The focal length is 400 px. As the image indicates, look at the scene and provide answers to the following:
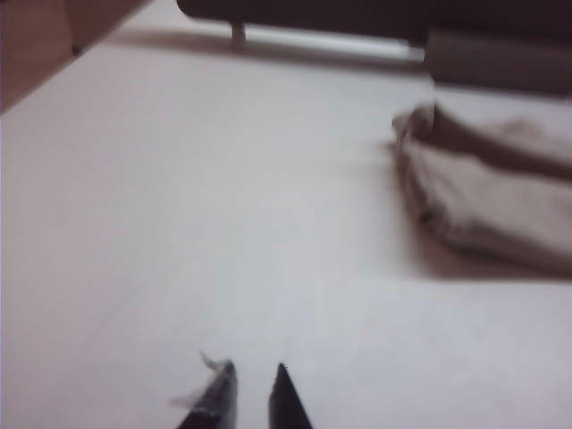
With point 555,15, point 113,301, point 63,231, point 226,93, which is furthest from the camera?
point 555,15

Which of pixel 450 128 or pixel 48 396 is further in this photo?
pixel 450 128

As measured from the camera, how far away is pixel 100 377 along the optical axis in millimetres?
214

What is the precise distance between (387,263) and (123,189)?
0.224 metres

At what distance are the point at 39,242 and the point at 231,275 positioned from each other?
137 millimetres

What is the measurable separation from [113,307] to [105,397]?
57 mm

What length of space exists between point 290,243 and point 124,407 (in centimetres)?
15.5

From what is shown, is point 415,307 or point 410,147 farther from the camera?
point 410,147

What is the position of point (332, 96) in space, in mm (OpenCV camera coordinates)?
(52, -163, 552)

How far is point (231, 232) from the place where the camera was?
314 mm

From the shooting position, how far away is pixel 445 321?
0.269m

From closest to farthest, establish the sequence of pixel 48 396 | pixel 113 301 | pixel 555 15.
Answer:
pixel 48 396 → pixel 113 301 → pixel 555 15

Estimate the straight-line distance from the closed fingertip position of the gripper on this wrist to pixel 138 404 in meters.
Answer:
0.143

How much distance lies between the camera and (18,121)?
1.356 feet

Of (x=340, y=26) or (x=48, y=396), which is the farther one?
(x=340, y=26)

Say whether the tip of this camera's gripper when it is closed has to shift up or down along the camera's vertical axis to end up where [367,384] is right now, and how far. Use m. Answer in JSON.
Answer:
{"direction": "down", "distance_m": 0.057}

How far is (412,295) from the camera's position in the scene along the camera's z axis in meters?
0.283

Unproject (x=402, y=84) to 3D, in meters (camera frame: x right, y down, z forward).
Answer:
(0.165, -0.199, 0.616)

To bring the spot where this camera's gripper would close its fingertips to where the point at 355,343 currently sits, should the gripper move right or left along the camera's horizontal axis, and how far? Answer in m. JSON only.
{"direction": "right", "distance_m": 0.047}

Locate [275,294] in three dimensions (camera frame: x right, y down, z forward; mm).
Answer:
(-12, 53, 271)

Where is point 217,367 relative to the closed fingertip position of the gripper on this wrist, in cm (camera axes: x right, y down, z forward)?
(-3.3, 4.6, 13.1)

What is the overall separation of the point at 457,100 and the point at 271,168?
0.340m

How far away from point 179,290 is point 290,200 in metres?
0.131

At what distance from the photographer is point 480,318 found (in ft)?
0.896

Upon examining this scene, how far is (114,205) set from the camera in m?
0.326

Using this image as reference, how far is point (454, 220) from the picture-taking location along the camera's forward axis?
0.293m

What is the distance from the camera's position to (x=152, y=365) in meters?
0.223
